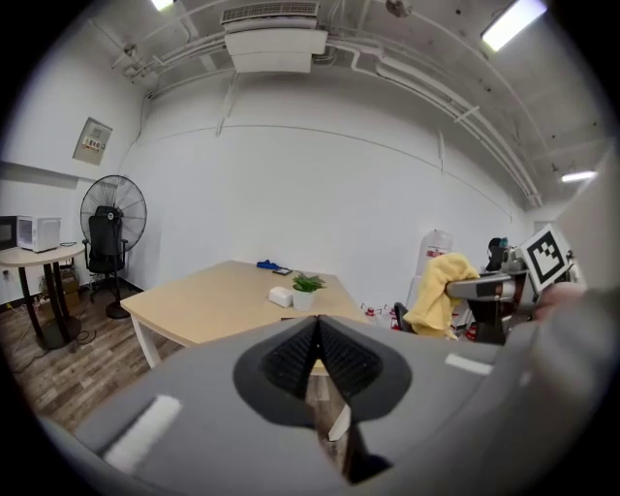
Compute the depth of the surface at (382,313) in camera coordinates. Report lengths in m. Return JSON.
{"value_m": 1.2}
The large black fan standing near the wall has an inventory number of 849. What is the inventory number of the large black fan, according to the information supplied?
Inventory number 849
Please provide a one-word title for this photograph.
Workshop
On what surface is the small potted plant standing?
A light wooden tabletop
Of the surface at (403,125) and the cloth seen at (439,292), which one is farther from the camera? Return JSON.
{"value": "surface at (403,125)"}
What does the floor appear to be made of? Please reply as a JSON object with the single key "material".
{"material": "wood or wood-look planks"}
